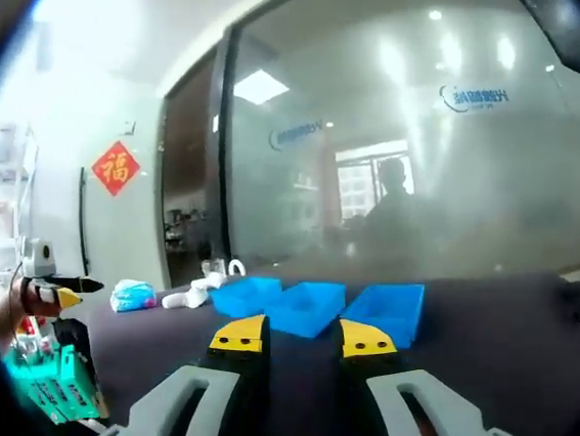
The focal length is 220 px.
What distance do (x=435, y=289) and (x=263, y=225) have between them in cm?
66.0

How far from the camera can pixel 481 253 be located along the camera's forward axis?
1.386 feet

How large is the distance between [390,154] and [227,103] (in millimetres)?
851

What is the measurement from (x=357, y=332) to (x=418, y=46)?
82.8 centimetres

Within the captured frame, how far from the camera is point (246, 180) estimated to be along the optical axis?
92.2 centimetres

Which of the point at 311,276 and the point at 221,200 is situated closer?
the point at 311,276

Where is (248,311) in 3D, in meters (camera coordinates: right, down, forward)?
(-0.094, 0.202, 0.435)

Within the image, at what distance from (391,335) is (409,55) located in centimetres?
78.4

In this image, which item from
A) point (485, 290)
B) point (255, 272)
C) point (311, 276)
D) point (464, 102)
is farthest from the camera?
point (255, 272)

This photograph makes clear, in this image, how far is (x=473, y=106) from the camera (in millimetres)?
396

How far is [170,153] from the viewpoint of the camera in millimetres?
1491

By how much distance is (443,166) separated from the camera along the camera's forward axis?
18.90 inches

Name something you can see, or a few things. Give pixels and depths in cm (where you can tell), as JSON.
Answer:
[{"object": "green rack", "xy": [57, 381]}, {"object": "tissues", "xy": [134, 296], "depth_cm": 45.7}]

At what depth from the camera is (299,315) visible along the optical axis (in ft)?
1.126

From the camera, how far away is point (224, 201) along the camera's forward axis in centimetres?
97.7

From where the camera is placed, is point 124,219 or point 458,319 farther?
point 124,219

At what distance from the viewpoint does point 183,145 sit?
1.354 meters

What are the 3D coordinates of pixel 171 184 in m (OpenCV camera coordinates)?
(-0.922, -0.253, 1.487)
